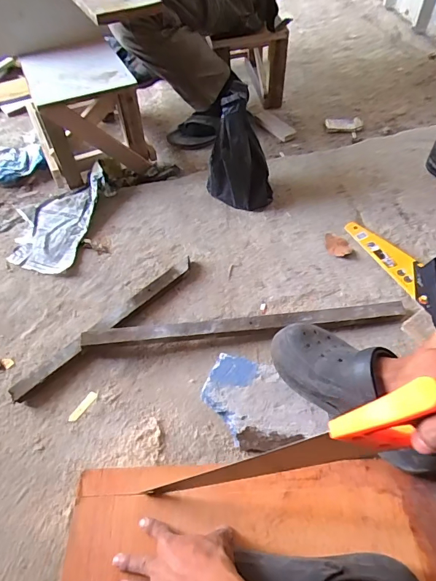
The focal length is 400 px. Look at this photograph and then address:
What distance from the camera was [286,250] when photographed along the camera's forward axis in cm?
89.2

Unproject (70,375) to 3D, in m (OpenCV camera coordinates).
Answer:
(-0.269, 0.155, 0.734)

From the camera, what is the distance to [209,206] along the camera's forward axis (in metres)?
0.98

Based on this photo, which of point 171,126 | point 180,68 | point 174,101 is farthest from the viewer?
point 174,101

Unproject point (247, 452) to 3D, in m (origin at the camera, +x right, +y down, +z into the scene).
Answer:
(0.047, 0.258, 0.639)

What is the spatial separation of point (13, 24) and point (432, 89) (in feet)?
4.25

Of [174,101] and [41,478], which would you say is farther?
[174,101]

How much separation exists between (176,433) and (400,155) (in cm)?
92.6

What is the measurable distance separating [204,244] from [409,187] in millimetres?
548

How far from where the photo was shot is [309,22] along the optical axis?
1778mm

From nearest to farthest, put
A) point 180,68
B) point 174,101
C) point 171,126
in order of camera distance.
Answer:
point 180,68
point 171,126
point 174,101

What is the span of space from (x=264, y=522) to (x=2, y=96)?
142.1 centimetres

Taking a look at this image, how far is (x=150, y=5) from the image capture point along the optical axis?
0.69m

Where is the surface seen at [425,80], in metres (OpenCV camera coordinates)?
(0.733, -0.739, 1.418)

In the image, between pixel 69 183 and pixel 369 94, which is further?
pixel 369 94

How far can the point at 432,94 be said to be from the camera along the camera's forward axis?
136.6cm

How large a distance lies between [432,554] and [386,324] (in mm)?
379

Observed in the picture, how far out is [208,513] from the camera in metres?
0.52

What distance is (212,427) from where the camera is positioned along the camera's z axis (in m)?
0.67

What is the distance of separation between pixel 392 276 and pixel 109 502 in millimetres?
665

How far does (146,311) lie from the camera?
0.80 m

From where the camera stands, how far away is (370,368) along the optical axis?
1.754ft

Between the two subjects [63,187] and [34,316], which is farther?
[63,187]
